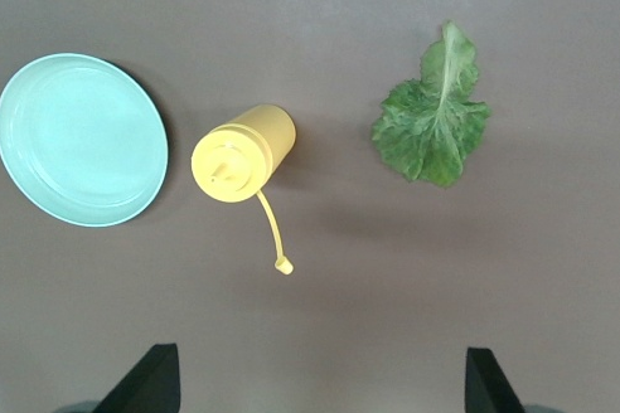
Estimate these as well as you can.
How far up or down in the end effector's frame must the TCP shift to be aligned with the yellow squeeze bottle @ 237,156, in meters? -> up 0.053 meters
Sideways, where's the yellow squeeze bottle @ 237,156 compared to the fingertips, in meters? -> left 0.084 meters
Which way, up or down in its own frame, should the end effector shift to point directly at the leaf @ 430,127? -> up
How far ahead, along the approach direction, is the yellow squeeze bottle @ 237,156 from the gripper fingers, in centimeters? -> 23.2 centimeters
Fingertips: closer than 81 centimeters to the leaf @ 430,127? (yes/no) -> yes
